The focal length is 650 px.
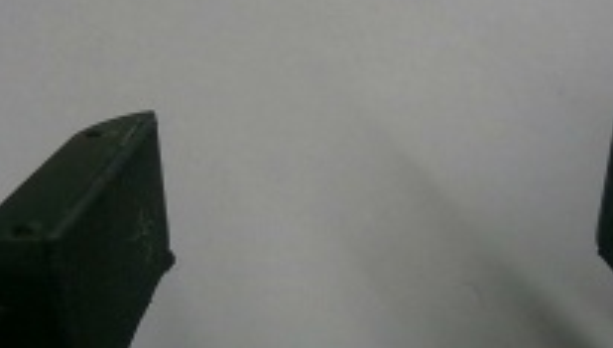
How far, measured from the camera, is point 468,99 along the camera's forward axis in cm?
16.0

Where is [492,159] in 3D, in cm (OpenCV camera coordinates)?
(4.4, -0.4, 15.0)

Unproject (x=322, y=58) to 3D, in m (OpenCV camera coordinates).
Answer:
(0.005, -0.032, 0.178)

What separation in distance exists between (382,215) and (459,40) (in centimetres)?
5.3

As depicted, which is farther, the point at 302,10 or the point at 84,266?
the point at 302,10

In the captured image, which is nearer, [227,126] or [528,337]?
[528,337]

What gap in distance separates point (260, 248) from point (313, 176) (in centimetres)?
2.2

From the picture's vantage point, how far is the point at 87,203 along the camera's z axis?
78mm

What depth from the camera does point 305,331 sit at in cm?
14.3

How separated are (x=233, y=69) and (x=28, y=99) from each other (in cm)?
6.6

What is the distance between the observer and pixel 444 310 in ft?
0.449

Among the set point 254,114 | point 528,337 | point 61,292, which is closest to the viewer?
point 61,292

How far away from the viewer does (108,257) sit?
0.083 metres

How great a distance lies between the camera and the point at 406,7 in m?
0.179

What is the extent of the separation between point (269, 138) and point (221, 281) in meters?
0.039

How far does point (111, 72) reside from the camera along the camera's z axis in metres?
0.196

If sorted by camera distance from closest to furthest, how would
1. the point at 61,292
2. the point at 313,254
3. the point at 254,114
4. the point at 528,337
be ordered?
the point at 61,292
the point at 528,337
the point at 313,254
the point at 254,114

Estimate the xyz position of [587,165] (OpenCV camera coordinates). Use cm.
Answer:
(6.4, -0.2, 14.3)

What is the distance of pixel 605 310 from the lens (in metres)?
0.128

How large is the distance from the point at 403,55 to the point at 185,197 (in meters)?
0.068

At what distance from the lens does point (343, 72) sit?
17.4 centimetres

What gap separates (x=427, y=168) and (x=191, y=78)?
0.244ft

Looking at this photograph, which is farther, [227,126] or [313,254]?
[227,126]
